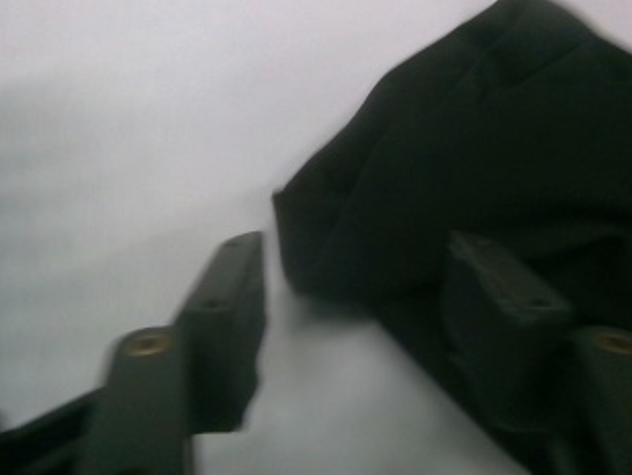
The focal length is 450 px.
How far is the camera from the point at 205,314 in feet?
0.23

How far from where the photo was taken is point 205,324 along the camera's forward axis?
0.07 meters

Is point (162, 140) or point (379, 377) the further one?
point (162, 140)

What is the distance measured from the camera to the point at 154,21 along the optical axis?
16.8cm

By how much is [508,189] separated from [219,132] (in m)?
0.09

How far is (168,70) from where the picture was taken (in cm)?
16.0

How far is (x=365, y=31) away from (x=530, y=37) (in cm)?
6.1

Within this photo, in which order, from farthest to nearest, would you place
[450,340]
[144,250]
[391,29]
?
1. [391,29]
2. [144,250]
3. [450,340]

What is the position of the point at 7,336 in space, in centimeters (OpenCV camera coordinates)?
(-8.5, 2.7, 12.0)

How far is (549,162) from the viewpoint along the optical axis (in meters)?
0.12

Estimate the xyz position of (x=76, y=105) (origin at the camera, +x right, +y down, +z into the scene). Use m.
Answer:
(-0.082, -0.045, 0.151)

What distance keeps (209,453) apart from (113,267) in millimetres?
60

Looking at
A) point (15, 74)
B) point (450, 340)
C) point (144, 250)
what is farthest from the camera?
point (15, 74)

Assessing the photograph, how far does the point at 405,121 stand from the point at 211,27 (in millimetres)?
87

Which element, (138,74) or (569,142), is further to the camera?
(138,74)

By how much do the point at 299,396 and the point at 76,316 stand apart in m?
0.07

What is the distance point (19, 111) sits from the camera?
5.85 inches

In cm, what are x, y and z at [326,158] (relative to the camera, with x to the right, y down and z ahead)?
(0.3, -2.5, 13.9)

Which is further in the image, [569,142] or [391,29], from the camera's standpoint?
[391,29]

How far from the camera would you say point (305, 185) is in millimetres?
133

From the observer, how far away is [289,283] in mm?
122

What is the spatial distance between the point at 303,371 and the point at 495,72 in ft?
0.41

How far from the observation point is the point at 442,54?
167mm
